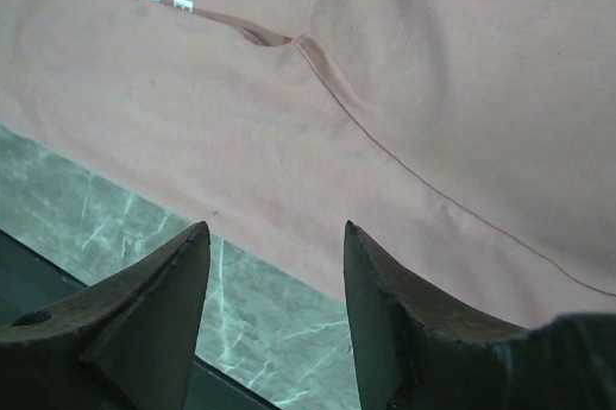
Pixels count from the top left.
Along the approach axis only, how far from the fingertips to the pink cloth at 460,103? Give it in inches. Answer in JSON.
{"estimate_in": 2.7}

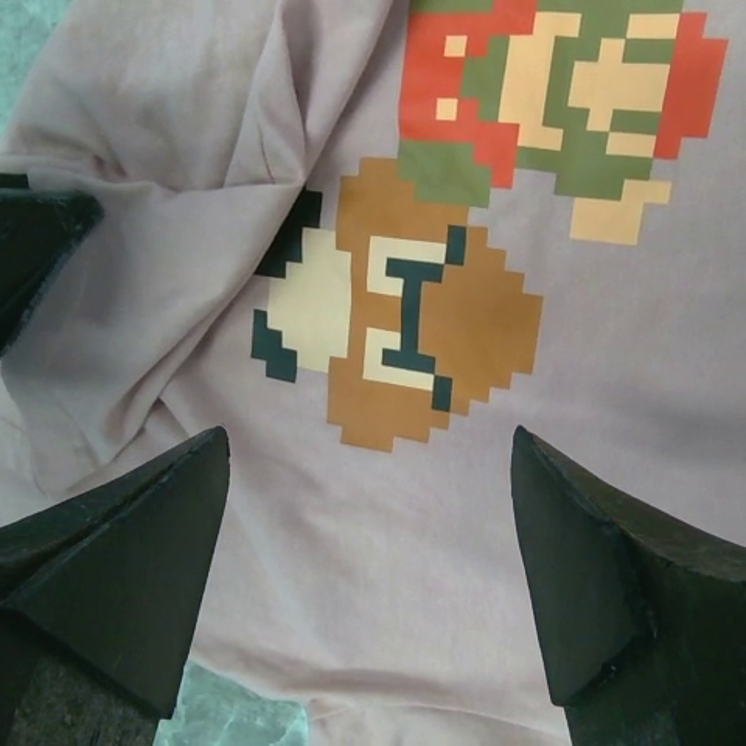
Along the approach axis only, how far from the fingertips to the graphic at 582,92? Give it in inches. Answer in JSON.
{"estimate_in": 4.3}

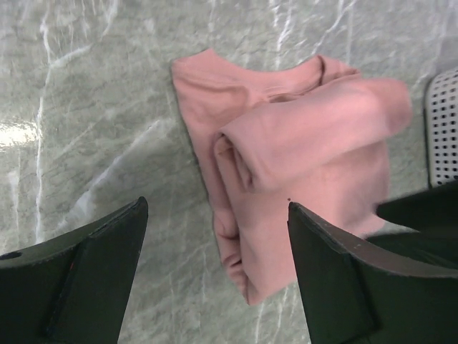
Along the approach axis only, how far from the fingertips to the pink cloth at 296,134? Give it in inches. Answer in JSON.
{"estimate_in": 2.9}

